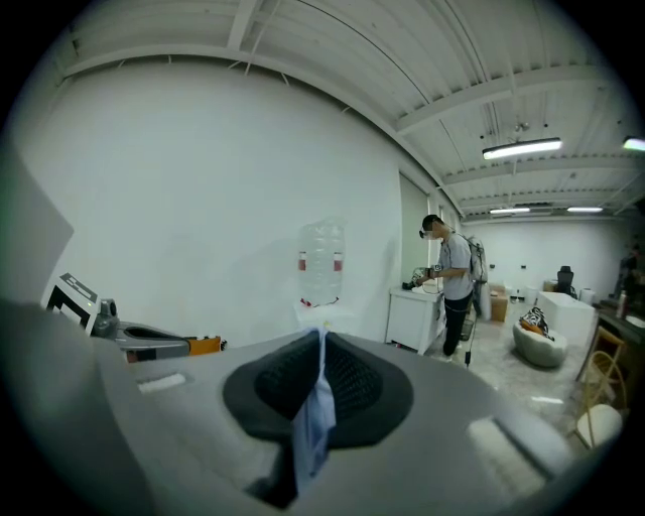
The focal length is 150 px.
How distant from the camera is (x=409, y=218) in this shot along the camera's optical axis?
7.145 feet

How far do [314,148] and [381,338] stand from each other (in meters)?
2.027

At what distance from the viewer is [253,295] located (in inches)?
34.47

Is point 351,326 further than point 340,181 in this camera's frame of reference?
No

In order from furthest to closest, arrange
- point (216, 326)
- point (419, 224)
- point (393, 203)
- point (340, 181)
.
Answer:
point (419, 224) > point (393, 203) > point (340, 181) > point (216, 326)

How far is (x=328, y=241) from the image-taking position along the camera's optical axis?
78.0cm

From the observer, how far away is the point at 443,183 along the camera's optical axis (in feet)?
7.943

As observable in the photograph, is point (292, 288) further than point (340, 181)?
No

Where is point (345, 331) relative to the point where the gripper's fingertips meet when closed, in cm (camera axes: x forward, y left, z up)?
(64.5, -11.7, -34.0)

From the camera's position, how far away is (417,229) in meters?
2.349

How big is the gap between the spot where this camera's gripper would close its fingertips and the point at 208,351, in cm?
84.1

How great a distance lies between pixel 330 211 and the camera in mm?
1168

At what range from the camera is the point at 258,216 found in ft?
2.900

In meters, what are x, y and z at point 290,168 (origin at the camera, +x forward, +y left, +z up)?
(0.981, 0.238, 0.627)

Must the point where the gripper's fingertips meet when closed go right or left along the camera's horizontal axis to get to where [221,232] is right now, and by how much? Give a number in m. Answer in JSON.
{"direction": "left", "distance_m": 0.584}

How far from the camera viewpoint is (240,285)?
0.834 metres

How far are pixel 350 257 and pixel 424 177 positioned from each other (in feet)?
7.599

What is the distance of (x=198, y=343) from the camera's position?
1.897 feet

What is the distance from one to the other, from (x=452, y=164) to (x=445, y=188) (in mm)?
684

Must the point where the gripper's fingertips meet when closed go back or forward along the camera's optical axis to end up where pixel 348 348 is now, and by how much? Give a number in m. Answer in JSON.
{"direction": "back", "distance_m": 0.025}

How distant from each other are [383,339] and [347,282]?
0.965 metres

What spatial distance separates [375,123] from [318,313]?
6.563 ft

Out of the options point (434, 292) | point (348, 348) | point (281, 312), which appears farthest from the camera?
point (434, 292)

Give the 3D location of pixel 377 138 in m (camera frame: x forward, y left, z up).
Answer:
(1.530, -0.651, 1.449)

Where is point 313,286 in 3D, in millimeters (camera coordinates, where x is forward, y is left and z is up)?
(774, 53, -155)

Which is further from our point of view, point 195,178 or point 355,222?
point 355,222

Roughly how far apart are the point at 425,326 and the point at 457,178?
287.5cm
